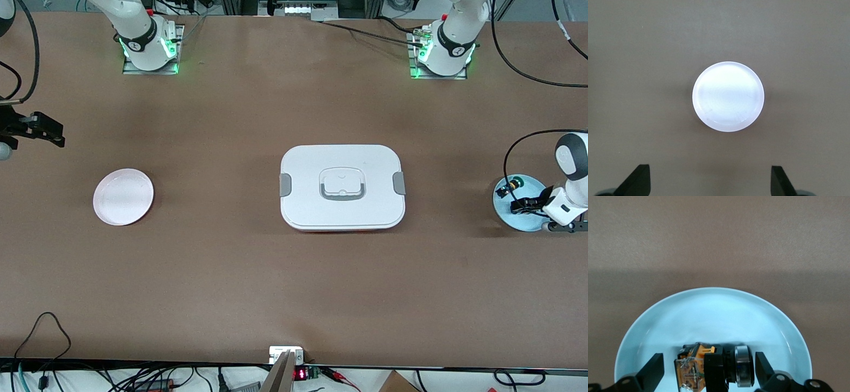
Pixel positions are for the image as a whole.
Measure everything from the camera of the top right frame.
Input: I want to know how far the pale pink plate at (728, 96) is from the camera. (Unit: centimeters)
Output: 54.0 centimeters
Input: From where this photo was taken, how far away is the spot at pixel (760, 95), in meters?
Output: 0.531 meters
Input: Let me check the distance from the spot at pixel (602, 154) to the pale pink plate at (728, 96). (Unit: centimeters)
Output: 39.2 centimeters
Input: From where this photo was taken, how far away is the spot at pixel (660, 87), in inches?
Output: 21.6 inches
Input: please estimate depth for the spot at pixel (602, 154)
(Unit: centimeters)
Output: 59.1 centimeters
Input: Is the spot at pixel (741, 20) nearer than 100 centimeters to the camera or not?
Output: Yes
